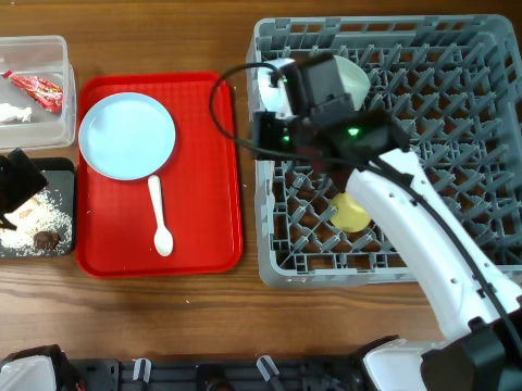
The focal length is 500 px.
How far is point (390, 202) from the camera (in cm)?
46.7
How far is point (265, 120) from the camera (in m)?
0.664
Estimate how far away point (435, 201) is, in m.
0.463
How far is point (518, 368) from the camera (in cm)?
43.7
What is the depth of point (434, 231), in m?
0.446
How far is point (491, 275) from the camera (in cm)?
42.2
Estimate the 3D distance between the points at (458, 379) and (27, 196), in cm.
53.5
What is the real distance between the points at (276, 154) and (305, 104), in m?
0.119
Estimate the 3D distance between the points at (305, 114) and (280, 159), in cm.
11.4
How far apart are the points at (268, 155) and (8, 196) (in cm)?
35.1
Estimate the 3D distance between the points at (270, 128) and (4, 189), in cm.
35.9
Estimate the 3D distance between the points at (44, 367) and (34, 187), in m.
0.243
